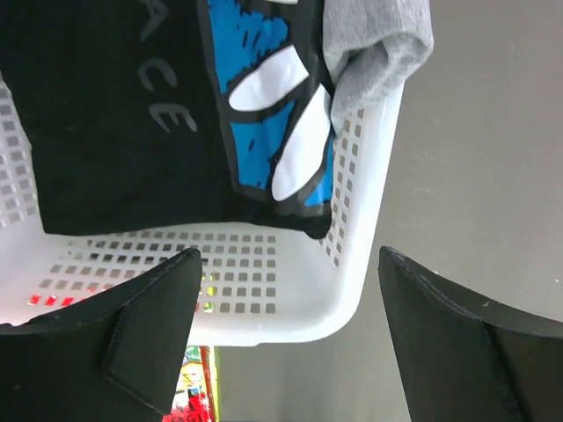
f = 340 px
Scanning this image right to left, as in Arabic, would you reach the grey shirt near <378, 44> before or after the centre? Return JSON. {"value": "before"}
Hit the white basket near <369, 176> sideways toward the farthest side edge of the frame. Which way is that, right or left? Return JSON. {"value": "left"}
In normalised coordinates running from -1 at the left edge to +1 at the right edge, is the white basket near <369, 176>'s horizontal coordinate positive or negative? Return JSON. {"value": "positive"}
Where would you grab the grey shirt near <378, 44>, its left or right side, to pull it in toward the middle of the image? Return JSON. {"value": "left"}
